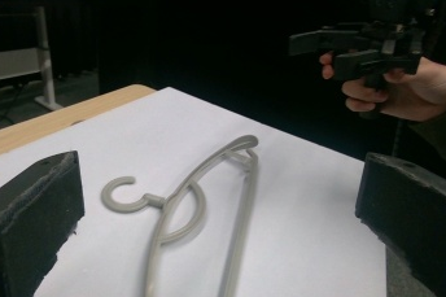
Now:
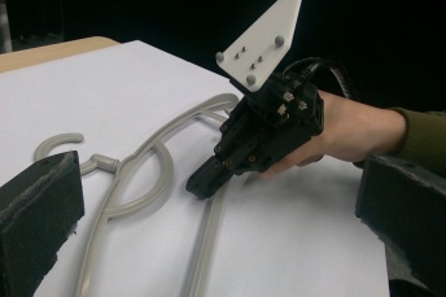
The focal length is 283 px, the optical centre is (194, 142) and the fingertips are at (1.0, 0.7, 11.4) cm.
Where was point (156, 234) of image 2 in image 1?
[197, 255]
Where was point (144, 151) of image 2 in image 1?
[183, 188]
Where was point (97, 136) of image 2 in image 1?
[145, 178]
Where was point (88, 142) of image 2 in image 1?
[139, 182]
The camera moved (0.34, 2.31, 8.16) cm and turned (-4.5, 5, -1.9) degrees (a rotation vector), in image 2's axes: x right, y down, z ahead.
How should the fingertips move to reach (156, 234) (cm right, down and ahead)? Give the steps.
Match in image 1: (197, 255)
Lens distortion: small
Corrected for the turn = (197, 255) rotated by (4.5, -5, 1.9) degrees = (169, 230)
Shift in x = 169 − 156 = 13 px
Pixels from centre = 169 − 194 = -25 px
Depth = (focal length × move right − pixels from centre × move ahead) ÷ shift = (283 × 0.34 − (-25) × 8.16) ÷ 13 = (96.22 − (-204)) ÷ 13 = 300.22 ÷ 13 = 23.1 cm
Right of the camera = (x − centre x) × depth ÷ focal length = (156 − 194) × 23.1 ÷ 283 = -3.1 cm
Down from the camera = (y − centre y) × depth ÷ focal length = (234 − 142) × 23.1 ÷ 283 = 7.5 cm
Offset = (right, down, depth) − fingertips = (-3.1, 7.5, 23.1) − (1.0, 0.7, 11.4) = (-4.1, 6.8, 11.7) cm
Would closing now pinch that exact spot? no
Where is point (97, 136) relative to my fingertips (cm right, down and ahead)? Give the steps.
Match in image 1: (145, 178)
Lens distortion: small
Corrected for the turn = (145, 178) rotated by (4.5, -5, 1.9) degrees = (119, 154)
Shift in x = 119 − 97 = 22 px
Pixels from centre = 119 − 194 = -75 px
Depth = (focal length × move right − pixels from centre × move ahead) ÷ shift = (283 × 0.34 − (-75) × 8.16) ÷ 22 = (96.22 − (-612)) ÷ 22 = 708.22 ÷ 22 = 32.2 cm
Right of the camera = (x − centre x) × depth ÷ focal length = (97 − 194) × 32.2 ÷ 283 = -11.0 cm
Down from the camera = (y − centre y) × depth ÷ focal length = (136 − 142) × 32.2 ÷ 283 = -0.7 cm
Offset = (right, down, depth) − fingertips = (-11.0, -0.7, 32.2) − (1.0, 0.7, 11.4) = (-12.0, -1.4, 20.8) cm
Would closing now pinch that exact spot? no
